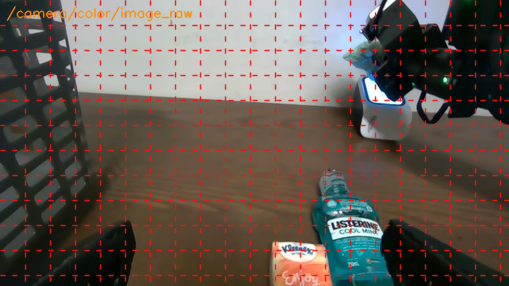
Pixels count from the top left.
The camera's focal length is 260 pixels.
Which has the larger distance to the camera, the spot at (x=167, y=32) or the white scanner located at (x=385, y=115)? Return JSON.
{"estimate": "spot at (x=167, y=32)"}
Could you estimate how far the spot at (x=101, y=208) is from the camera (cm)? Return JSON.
{"estimate_cm": 31.0}
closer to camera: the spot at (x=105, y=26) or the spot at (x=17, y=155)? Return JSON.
{"estimate": "spot at (x=17, y=155)"}
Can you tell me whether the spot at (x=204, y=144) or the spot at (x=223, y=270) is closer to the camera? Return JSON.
{"estimate": "spot at (x=223, y=270)"}
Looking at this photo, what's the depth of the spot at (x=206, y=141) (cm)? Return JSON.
{"estimate_cm": 44.7}
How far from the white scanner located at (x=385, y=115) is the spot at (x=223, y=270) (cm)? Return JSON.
{"estimate_cm": 36.9}
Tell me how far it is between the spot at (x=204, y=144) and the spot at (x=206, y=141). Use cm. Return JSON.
{"estimate_cm": 1.0}
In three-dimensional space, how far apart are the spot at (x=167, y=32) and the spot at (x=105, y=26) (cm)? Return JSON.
{"estimate_cm": 13.0}
